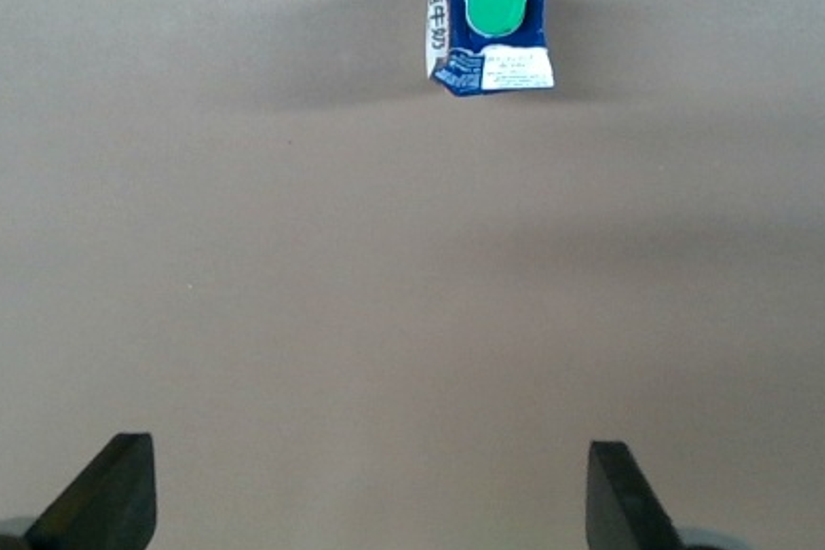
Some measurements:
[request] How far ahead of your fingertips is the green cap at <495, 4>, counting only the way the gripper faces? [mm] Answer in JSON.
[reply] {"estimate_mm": 240}
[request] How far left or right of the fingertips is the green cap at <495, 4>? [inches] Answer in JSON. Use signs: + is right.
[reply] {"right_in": 2.0}
